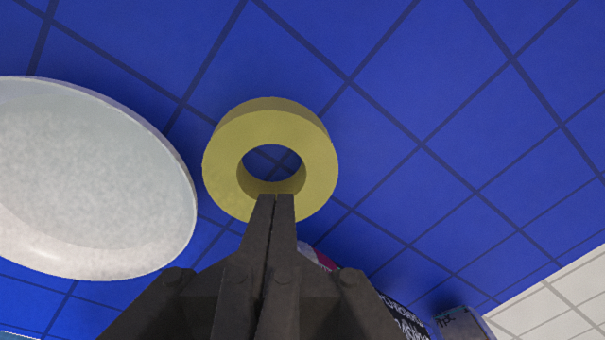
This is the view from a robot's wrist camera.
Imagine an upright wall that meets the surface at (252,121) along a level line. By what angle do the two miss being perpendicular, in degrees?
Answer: 0 deg
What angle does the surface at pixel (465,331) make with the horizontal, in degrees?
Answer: 75 deg
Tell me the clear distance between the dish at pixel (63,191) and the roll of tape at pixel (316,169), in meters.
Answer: 0.007 m
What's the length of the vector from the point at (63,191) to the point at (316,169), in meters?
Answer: 0.126 m
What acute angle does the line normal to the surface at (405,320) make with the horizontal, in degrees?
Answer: 0 deg
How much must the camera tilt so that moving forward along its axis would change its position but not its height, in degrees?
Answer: 59 deg
